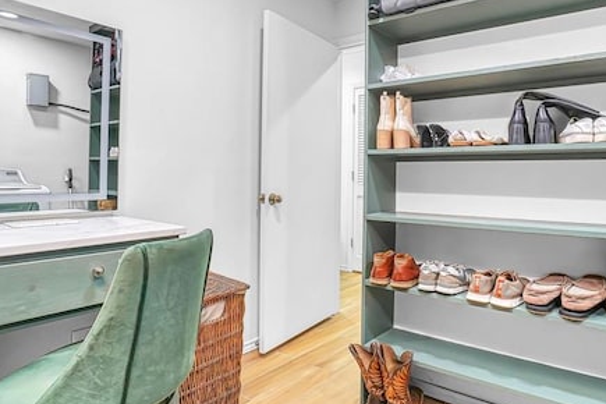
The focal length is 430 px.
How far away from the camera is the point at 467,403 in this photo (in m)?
1.97

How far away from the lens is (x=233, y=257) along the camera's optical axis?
256cm

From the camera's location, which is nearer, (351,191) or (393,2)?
(393,2)

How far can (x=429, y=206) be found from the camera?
210 centimetres

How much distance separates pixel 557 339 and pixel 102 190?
6.76 feet

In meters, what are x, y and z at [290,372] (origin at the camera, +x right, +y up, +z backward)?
(-0.06, -0.92, -2.40)

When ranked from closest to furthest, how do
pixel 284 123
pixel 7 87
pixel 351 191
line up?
pixel 7 87 → pixel 284 123 → pixel 351 191

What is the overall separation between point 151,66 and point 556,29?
1861 mm

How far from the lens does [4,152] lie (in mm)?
1709

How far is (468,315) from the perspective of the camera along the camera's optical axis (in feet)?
6.51

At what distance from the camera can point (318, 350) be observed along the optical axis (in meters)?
2.67

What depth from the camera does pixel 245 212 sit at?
8.58 feet

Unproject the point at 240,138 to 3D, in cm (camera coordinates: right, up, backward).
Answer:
(-36, 38, -256)

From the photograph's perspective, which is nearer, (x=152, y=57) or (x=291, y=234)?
(x=152, y=57)

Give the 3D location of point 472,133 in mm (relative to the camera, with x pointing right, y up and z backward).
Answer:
(715, 290, -1710)

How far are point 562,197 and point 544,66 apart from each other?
0.57 meters

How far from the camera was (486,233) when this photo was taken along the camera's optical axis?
191cm

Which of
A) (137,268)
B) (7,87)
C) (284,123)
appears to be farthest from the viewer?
(284,123)

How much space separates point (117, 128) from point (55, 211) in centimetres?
44

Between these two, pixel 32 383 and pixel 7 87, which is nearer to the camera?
pixel 32 383

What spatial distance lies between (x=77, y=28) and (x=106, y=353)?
1395mm

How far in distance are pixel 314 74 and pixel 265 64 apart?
455 millimetres

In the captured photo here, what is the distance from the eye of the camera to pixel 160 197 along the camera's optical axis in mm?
2199
